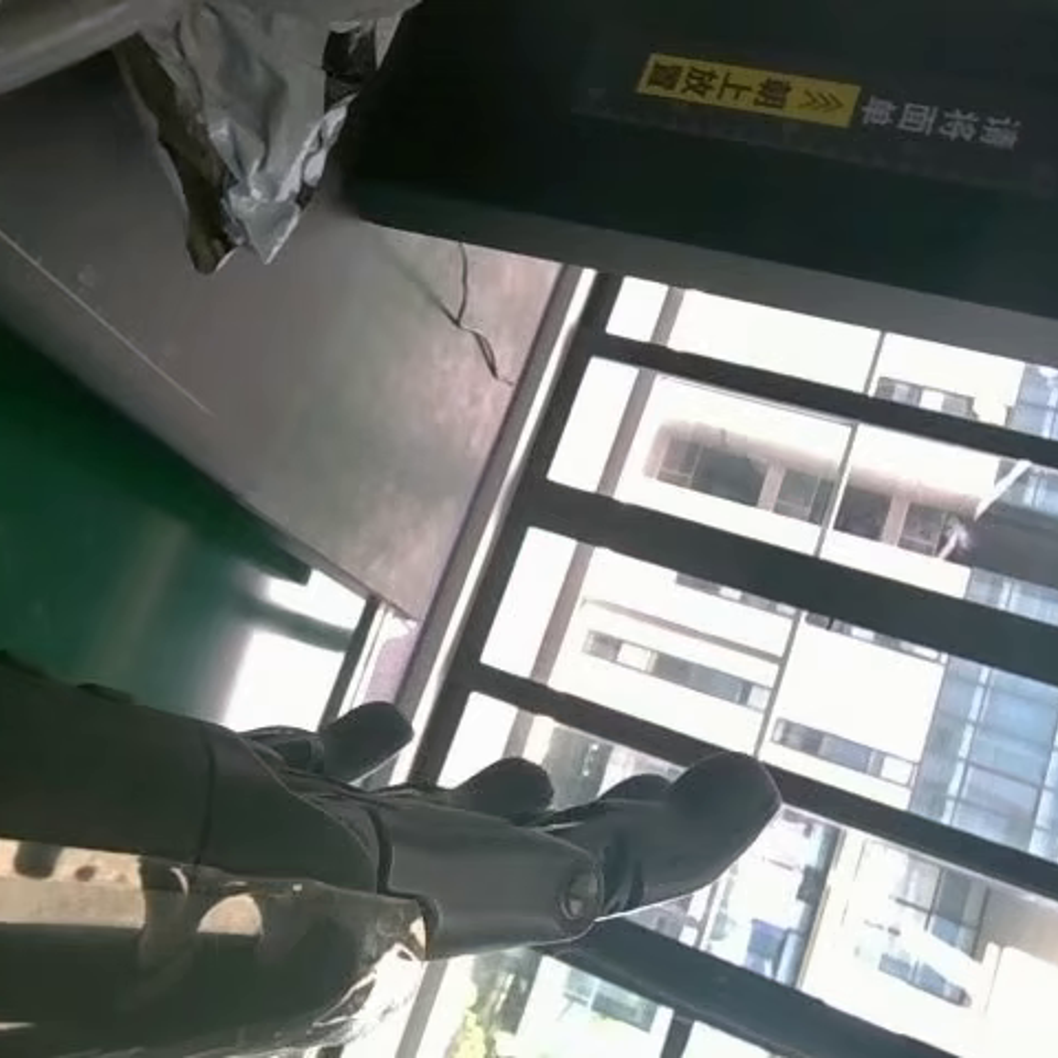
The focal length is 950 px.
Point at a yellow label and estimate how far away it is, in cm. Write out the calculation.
Location: (702, 82)
Opposite edges: (644, 72), (857, 107)
Size in the image = sqrt((857 - 644)^2 + (107 - 72)^2) = 216 px
Actual size ≈ 7.7 cm
Depth = focal length * actual size / size in the image = 950 * 7.7 / 216 = 33.9 cm
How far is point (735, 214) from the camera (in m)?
0.337
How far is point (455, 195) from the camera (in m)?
0.362
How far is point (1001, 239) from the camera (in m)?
0.316
